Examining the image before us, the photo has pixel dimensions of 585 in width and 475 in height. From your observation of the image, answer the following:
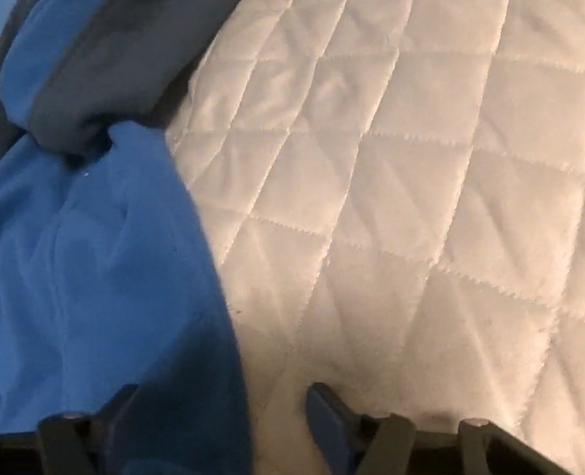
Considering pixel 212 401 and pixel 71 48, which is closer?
pixel 212 401

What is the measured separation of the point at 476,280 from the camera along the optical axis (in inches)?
5.39

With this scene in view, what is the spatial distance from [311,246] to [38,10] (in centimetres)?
25.0

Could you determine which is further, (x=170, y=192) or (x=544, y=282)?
(x=170, y=192)

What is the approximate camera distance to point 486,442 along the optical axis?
8.1 cm

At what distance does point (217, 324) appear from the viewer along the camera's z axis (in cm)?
17.5

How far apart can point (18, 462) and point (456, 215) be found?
147 mm

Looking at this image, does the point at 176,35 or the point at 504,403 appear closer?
the point at 504,403

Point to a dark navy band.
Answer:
(129, 43)

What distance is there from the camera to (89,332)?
208 mm

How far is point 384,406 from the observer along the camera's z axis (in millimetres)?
140

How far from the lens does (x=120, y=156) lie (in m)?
0.230

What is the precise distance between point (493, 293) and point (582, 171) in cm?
5.3

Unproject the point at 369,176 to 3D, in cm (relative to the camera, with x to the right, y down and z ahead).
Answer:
(3.0, -2.4, 17.2)

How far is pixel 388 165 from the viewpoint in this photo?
169 millimetres

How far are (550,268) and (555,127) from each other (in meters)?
0.051

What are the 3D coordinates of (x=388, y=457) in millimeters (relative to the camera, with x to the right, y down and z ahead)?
(19, 40, 75)

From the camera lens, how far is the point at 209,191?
0.729ft
